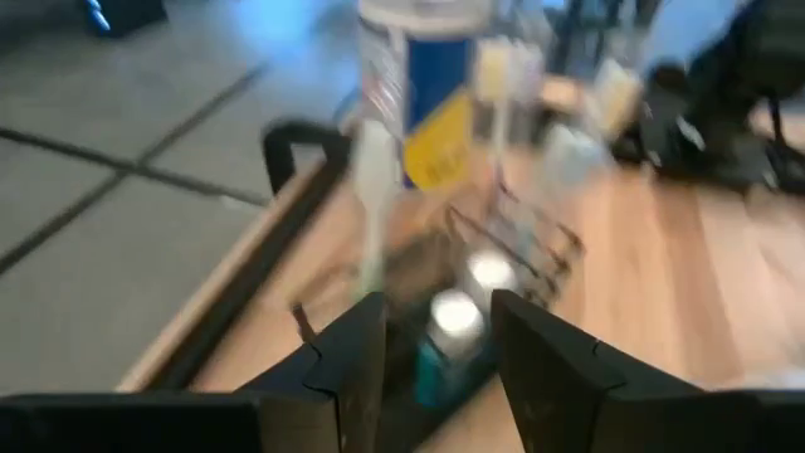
Is my end effector aligned on the toothbrush at <375, 159> inside 0.99 in?
No
How far forward of the tool tip is the toothbrush at <375, 159>, along the tool axis? Roughly is fine.
Still 2 in.
